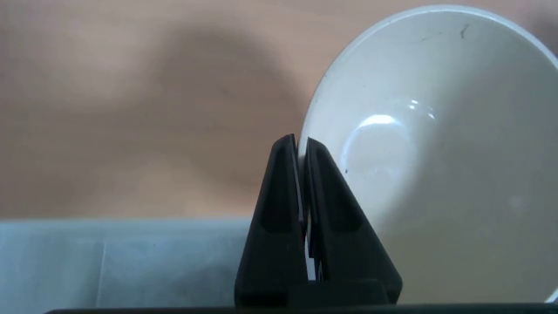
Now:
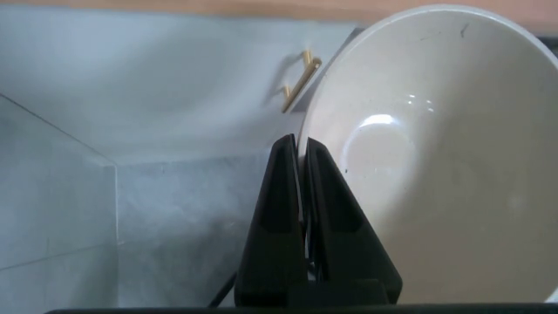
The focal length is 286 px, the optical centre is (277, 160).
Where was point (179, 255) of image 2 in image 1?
out of view
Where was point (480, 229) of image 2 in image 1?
out of view
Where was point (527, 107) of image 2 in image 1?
out of view
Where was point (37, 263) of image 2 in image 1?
out of view
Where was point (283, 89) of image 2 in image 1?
hidden
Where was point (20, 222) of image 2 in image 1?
out of view
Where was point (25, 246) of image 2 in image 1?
out of view
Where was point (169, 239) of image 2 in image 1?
out of view
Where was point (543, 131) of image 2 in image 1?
out of view
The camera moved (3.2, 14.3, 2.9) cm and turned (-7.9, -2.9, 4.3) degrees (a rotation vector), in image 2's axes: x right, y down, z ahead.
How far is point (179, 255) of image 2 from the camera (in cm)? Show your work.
In image 1: out of view, so can't triangulate
Depth ≈ 86.3 cm
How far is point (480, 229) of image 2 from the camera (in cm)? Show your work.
In image 1: out of view, so can't triangulate
Depth ≈ 16.0 cm
